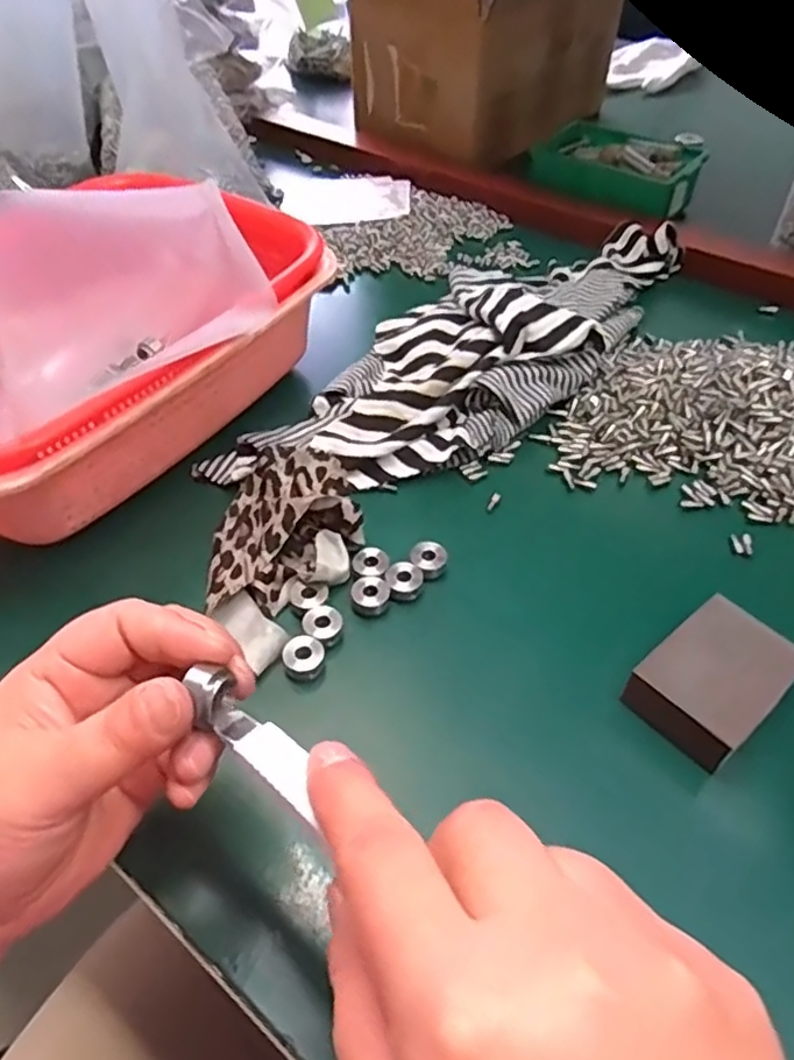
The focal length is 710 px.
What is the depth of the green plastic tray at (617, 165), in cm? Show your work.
Opposite edges: (530, 150), (695, 189)
Actual size ~ 16.5 cm
Size in pixels = sqrt((695 - 530)**2 + (189 - 150)**2) = 170 px
Depth = focal length * actual size / size in pixels = 710 * 16.5 / 170 = 68.9 cm
